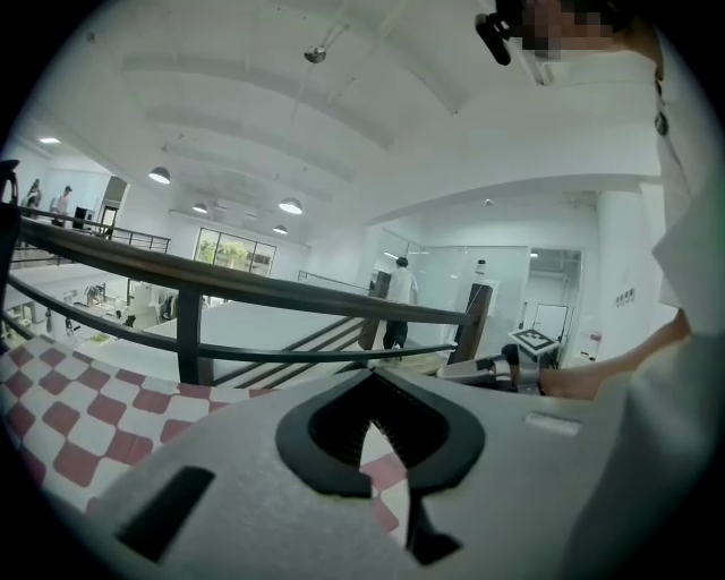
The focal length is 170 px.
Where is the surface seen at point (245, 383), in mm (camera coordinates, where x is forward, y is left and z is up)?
(1658, 1459, -1144)

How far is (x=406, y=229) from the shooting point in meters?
4.23

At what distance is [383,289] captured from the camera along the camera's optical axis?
2.59 metres

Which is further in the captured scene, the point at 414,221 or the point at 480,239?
the point at 414,221

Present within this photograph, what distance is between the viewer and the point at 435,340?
12.146 feet

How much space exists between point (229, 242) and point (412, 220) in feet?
20.78

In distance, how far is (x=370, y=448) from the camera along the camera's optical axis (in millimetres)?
301

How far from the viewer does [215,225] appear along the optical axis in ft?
15.92

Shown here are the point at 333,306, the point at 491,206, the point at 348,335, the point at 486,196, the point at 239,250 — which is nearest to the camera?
the point at 333,306

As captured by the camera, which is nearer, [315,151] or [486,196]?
[486,196]

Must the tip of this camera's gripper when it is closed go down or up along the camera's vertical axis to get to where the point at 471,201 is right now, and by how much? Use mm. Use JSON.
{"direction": "up", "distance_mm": 1036}

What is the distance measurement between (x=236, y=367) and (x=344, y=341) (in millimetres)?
1467

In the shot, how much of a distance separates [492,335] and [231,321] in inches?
161.09

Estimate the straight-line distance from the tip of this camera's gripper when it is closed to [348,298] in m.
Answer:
0.48

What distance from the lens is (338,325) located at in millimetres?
2313

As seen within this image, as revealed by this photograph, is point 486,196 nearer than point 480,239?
Yes

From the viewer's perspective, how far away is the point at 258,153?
314.2cm

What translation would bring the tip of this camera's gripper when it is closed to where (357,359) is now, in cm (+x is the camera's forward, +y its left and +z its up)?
(56.3, 4.4, -23.8)

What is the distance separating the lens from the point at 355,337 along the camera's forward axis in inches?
100.35

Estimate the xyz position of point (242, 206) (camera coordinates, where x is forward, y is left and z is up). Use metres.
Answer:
(4.830, 4.253, 2.841)

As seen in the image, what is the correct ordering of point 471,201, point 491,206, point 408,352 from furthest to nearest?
point 491,206 > point 471,201 > point 408,352

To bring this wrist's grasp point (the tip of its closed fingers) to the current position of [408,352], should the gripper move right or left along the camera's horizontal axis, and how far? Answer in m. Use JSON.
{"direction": "right", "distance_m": 0.214}

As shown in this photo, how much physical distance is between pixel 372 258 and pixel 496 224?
2.78 m

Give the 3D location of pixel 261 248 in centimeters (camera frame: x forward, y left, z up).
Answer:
(576.2, 395.0, 151.4)

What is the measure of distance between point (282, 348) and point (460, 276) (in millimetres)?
3652

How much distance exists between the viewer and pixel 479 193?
1.43 metres

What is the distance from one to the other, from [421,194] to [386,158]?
1.61m
